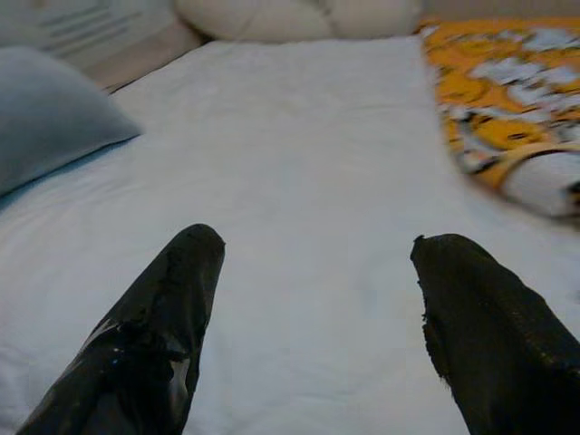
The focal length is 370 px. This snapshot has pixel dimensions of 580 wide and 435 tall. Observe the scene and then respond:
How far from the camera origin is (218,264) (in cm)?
10.2

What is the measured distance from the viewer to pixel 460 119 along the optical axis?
1.904ft

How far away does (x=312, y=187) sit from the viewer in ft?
1.619

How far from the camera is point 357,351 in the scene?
0.997 feet

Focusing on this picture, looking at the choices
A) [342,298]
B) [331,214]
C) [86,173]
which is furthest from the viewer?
[86,173]

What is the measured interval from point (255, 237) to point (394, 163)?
23.2cm

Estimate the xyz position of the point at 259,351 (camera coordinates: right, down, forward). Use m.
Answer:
(-0.025, 0.114, 0.313)

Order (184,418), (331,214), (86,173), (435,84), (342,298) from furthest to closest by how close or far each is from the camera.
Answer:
(435,84), (86,173), (331,214), (342,298), (184,418)

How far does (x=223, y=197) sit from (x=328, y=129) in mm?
237

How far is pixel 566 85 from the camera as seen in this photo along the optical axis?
662mm

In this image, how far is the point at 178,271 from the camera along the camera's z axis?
0.254ft

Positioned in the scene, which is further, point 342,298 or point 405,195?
point 405,195

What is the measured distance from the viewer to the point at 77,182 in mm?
538

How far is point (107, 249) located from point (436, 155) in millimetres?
447

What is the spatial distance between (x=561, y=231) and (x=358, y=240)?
0.687 ft

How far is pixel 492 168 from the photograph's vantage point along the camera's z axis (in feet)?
1.424

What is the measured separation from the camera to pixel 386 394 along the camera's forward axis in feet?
0.909

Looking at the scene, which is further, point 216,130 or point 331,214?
point 216,130

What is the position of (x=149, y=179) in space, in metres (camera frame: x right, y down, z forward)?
(-0.202, -0.053, 0.533)

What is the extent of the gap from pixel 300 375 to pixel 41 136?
48.6 centimetres

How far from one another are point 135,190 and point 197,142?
14.9 cm

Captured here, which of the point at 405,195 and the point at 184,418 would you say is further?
the point at 405,195

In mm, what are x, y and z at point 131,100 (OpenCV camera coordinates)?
(-346, -256, 807)
